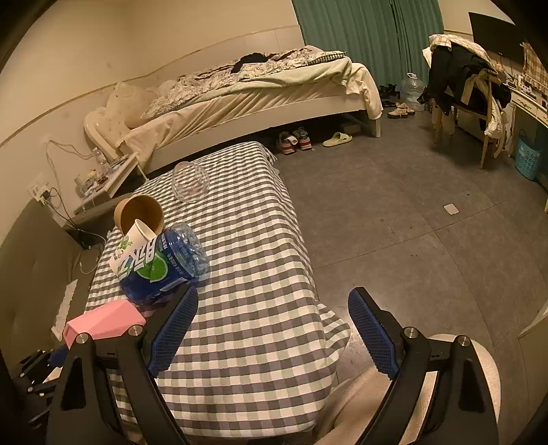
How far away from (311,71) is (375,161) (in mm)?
720

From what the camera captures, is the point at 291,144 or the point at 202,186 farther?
the point at 291,144

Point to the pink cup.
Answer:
(103, 323)

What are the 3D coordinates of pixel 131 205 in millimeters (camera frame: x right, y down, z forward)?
(-242, -42, 296)

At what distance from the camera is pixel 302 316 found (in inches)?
7.48

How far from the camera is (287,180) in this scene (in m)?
1.250

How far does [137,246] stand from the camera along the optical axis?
0.245 m

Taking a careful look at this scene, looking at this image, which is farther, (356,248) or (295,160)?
(295,160)

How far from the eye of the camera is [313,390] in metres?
0.138

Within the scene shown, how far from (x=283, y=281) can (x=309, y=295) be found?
0.033 meters

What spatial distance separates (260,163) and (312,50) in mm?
1962

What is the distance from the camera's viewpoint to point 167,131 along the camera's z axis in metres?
1.225

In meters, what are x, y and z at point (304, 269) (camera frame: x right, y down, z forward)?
(0.033, 0.045, 0.233)

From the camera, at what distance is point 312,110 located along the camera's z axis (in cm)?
124.6

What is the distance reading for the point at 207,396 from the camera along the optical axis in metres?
0.147

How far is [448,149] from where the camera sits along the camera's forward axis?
1151mm

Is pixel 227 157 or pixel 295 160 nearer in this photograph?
pixel 227 157

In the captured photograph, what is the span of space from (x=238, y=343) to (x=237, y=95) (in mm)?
1381
